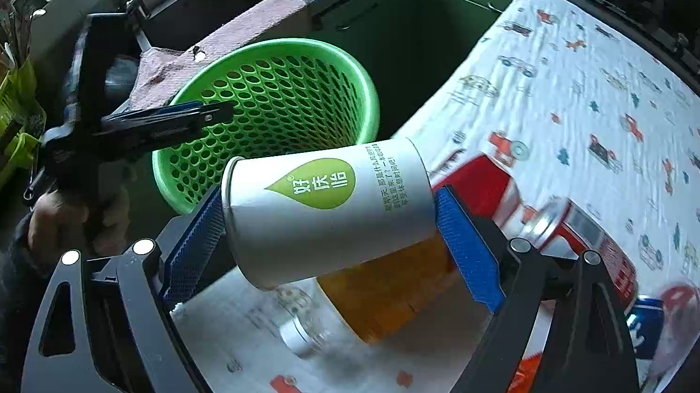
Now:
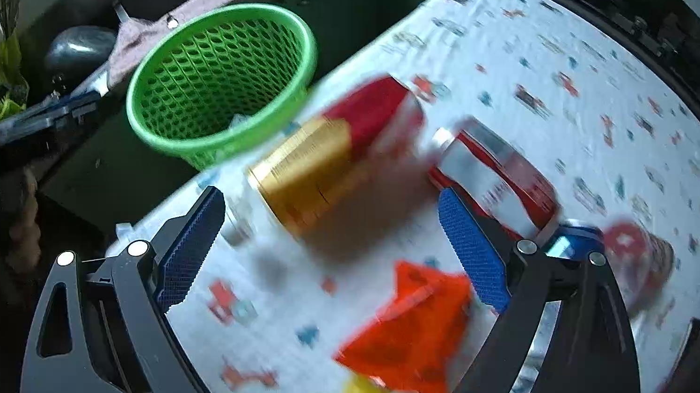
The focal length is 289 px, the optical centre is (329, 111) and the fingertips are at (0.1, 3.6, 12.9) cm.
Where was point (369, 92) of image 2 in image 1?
[462, 181]
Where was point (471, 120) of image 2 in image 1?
[569, 206]
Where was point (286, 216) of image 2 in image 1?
[365, 330]
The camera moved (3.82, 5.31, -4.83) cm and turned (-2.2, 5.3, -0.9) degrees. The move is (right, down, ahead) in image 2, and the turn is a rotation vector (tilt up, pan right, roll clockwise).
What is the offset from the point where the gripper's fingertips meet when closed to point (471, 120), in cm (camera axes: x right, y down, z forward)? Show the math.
In image 1: (569, 206)
Lens distortion: too large to triangulate
Depth ≈ 19.8 cm
Right of the camera ≈ 10.7 cm
Down from the camera ≈ 0.7 cm
Offset = (right, down, depth) − fingertips = (10.7, 0.7, 19.8) − (0.1, 3.6, 12.9) = (10.6, -2.9, 6.9) cm
Is that point where the fingertips would close? no
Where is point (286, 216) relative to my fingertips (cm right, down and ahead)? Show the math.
In image 1: (365, 330)
Lens distortion: too large to triangulate
Depth ≈ 18.2 cm
Right of the camera ≈ -2.9 cm
Down from the camera ≈ 7.0 cm
Offset = (right, down, depth) − fingertips = (-2.9, 7.0, 18.2) − (0.1, 3.6, 12.9) = (-3.0, 3.4, 5.3) cm
Is that point where the fingertips would close? no
